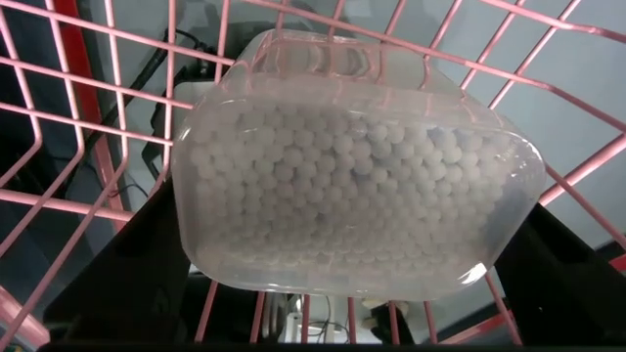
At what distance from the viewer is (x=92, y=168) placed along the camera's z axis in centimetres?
102.0

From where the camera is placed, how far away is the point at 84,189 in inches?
42.62

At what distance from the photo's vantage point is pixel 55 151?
944 mm
